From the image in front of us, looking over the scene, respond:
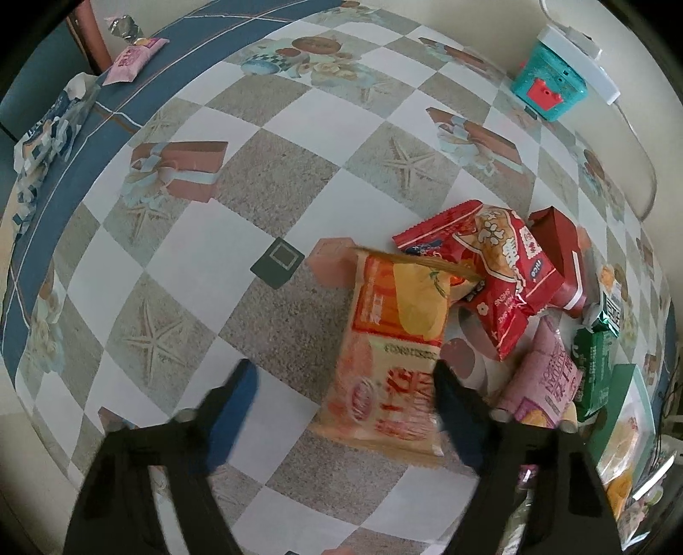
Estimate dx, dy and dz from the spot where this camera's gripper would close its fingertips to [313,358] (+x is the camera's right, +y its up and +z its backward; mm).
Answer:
(-13, 0, -3)

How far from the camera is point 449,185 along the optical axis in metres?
0.159

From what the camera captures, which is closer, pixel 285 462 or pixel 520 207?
pixel 285 462

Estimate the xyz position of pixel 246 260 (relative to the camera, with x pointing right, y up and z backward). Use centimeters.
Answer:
(-5.2, 1.8, -13.8)

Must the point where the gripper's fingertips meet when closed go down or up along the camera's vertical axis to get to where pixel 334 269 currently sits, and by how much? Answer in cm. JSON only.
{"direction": "up", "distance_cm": 4.7}

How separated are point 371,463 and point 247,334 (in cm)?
10.1

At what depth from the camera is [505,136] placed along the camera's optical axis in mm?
178

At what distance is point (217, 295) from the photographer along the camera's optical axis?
0.133 meters

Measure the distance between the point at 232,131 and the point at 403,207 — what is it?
132mm

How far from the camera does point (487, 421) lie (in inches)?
2.58

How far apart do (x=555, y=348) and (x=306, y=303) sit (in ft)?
0.515

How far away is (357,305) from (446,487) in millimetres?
139

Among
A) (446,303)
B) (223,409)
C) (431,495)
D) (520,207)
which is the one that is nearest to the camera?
(223,409)

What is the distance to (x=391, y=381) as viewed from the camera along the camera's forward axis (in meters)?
0.101

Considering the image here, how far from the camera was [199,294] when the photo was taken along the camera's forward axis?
0.433ft

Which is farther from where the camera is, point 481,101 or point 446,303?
point 481,101

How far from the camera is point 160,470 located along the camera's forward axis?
0.109 m

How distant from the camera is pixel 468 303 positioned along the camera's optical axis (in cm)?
11.9

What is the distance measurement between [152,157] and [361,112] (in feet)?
0.539

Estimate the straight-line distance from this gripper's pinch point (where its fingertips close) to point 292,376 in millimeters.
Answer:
26

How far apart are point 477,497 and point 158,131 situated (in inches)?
10.86

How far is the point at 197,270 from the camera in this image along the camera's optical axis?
0.134 metres

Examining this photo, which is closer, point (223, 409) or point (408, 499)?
point (223, 409)

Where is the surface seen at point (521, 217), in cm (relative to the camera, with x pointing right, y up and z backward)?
(14.2, 5.9, -16.3)

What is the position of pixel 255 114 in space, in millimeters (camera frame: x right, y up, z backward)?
(-63, 133, -155)

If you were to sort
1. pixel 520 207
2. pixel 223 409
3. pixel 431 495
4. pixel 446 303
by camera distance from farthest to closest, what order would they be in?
1. pixel 520 207
2. pixel 431 495
3. pixel 446 303
4. pixel 223 409

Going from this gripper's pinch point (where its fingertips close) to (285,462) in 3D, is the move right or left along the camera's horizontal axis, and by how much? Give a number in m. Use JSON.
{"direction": "left", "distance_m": 0.030}
